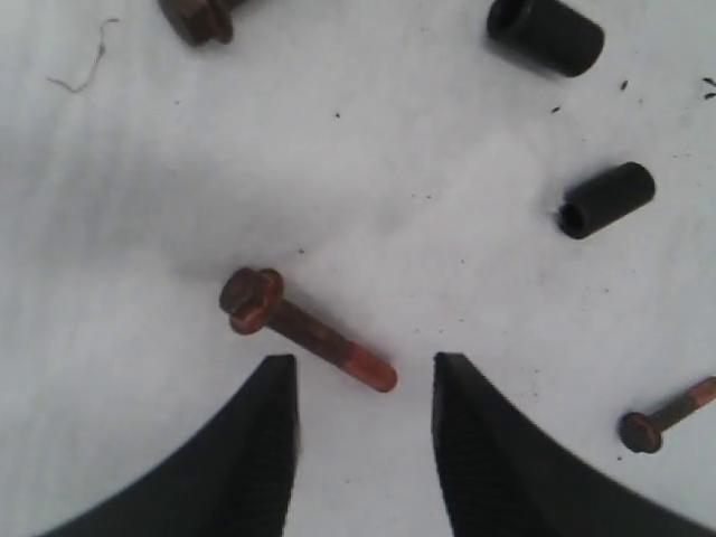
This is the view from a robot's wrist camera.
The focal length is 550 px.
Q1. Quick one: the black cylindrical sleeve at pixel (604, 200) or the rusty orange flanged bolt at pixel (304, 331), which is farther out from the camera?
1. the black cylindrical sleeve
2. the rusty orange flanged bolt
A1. 1

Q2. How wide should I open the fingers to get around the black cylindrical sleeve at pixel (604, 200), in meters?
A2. 0.019 meters

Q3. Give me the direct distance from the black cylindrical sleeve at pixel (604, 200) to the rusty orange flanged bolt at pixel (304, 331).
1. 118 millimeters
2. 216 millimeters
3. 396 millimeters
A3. 1

